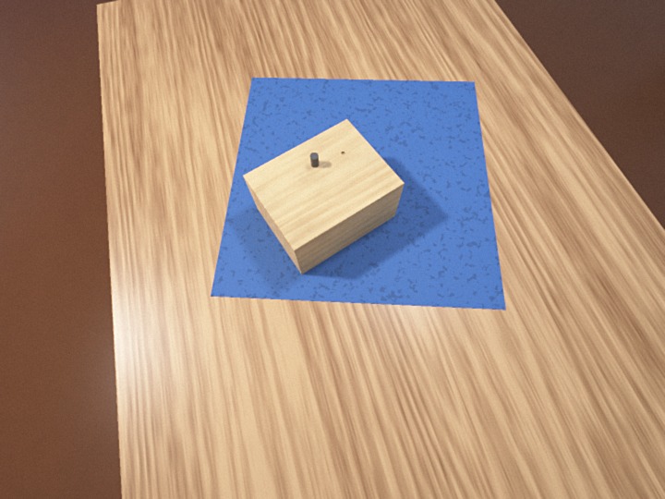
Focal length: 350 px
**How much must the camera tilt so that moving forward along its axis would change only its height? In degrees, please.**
Roughly 23°.

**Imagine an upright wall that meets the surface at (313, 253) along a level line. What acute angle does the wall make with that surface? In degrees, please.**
Roughly 0°.

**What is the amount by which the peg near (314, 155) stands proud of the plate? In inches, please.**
Roughly 0.6 inches.

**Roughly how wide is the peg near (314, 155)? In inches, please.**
Roughly 0.4 inches.

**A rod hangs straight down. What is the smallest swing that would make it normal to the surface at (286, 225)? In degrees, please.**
Roughly 0°.

